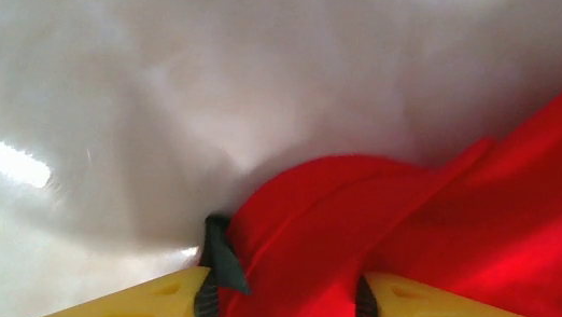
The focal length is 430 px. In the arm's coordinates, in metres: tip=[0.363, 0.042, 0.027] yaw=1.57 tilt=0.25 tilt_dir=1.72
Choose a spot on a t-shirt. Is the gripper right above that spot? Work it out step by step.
T-shirt: at (301, 304)
Where the gripper would land: (287, 289)
Offset right in the picture: about 0.000 m
Offset up in the picture: about 0.006 m, ignoring height (the point only appears below the landing spot because of the viewpoint)
Picture right, in the arm's axes = (cos(yaw), sin(yaw)) = (cos(1.57), sin(1.57)) = (0.001, 1.000)
Picture up, in the arm's axes = (-sin(yaw), cos(yaw)) = (-1.000, 0.001)
Move = offset right * picture right + offset up * picture up = 0.000 * (0.001, 1.000) + 0.006 * (-1.000, 0.001) = (-0.006, 0.000) m
New position = tip + move = (0.363, 0.042) + (-0.006, 0.000) = (0.357, 0.042) m
Length of the move = sqrt((-0.006)^2 + 0.000^2) = 0.006 m
Lined up (within 0.02 m)? 0.006 < 0.02, so yes
